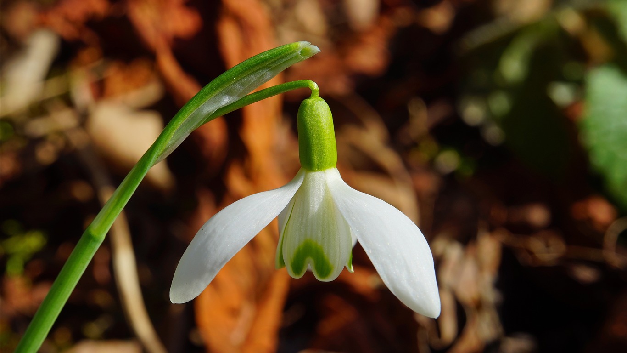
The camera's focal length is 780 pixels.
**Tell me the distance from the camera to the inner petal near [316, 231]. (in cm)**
It's roughly 10.8 centimetres from the lens.

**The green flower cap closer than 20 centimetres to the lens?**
yes

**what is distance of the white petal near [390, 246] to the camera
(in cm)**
It's about 10.2 centimetres away.

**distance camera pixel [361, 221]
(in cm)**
About 10.4 centimetres.

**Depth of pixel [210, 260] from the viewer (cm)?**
Looks like 10.1 centimetres.

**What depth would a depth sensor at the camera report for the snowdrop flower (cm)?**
10.8 centimetres from the camera.

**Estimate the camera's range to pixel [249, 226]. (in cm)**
The camera is 10.3 centimetres from pixel [249, 226].

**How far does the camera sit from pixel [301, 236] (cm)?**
The depth is 10.9 centimetres.

